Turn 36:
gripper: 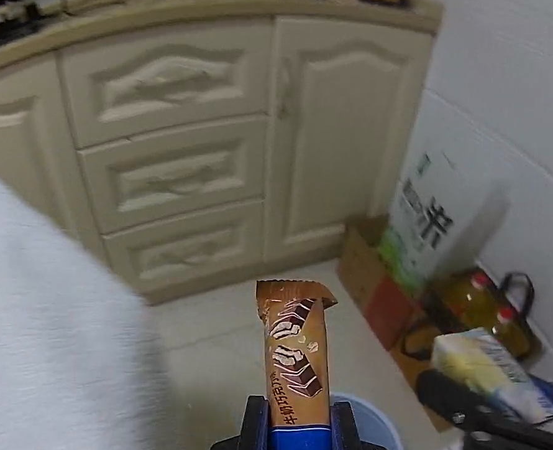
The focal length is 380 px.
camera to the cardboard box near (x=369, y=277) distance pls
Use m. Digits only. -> 1.086
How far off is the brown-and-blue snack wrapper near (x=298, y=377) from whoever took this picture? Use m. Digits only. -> 0.101
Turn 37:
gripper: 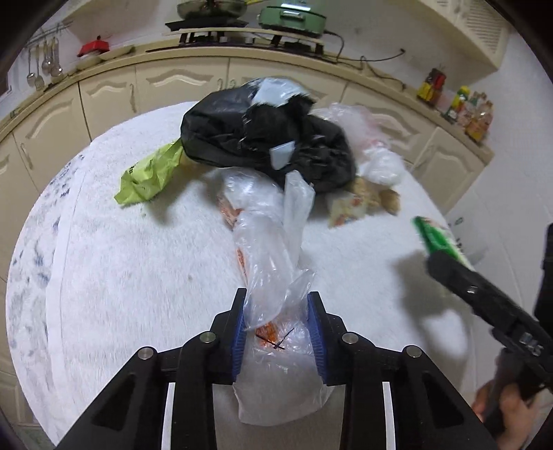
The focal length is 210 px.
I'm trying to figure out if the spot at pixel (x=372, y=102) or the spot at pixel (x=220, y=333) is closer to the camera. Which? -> spot at pixel (x=220, y=333)
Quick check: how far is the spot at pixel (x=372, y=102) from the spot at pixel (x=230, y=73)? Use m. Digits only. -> 0.465
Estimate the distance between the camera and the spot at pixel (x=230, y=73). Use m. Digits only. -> 0.545
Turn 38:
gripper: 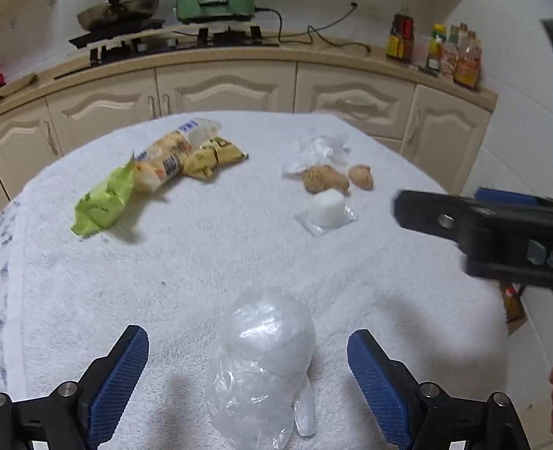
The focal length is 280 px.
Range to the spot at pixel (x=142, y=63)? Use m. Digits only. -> 0.721
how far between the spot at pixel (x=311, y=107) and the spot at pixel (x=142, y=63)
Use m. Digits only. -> 0.561
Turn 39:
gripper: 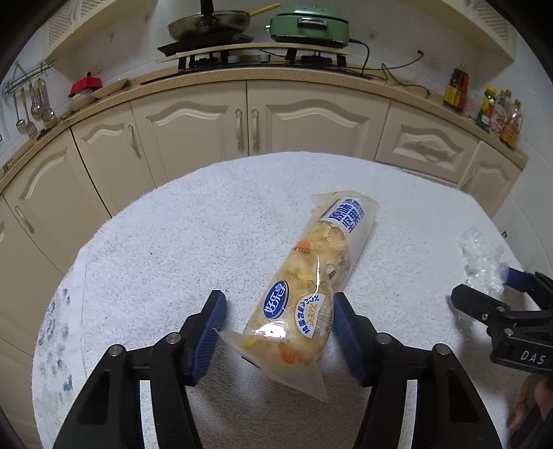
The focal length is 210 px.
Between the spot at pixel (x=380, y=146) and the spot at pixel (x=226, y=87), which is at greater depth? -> spot at pixel (x=380, y=146)
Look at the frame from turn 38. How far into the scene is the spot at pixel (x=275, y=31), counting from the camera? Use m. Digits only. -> 1.149
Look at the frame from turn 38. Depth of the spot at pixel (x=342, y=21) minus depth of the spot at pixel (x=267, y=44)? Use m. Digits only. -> 0.257
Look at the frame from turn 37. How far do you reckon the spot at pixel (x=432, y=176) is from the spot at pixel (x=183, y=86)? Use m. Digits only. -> 1.034
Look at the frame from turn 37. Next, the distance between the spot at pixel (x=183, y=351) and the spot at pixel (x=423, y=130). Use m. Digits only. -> 0.894
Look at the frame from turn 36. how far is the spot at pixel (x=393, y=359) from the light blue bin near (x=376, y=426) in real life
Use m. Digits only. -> 0.345
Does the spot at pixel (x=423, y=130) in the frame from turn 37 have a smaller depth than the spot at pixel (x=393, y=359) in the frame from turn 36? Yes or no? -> yes
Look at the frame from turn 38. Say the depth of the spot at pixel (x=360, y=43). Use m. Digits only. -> 1.218
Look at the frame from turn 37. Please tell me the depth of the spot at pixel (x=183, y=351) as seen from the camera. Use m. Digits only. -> 0.068
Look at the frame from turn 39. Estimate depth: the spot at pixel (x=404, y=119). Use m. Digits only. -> 0.489
